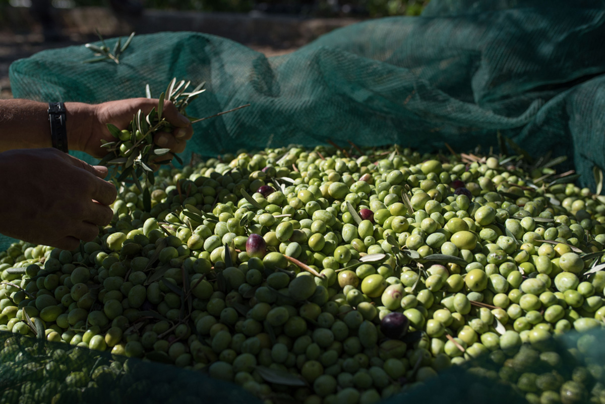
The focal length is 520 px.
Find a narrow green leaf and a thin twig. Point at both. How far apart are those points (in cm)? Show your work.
Narrow green leaf: pixel (279, 376), depth ≈ 45.5 cm
Thin twig: pixel (220, 113), depth ≈ 71.0 cm
Difference across the image ≈ 28.8 cm
Depth difference = 71.0 - 45.5 = 25.5 cm
Total distance = √(difference across the image² + depth difference²) = √(28.8² + 25.5²) = 38.5 cm
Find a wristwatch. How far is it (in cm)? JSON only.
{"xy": [58, 126], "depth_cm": 67.7}
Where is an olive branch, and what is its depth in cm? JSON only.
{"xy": [141, 139], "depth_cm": 66.5}
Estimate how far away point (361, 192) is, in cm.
64.3
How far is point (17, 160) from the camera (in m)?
0.50
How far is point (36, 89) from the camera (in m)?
0.77
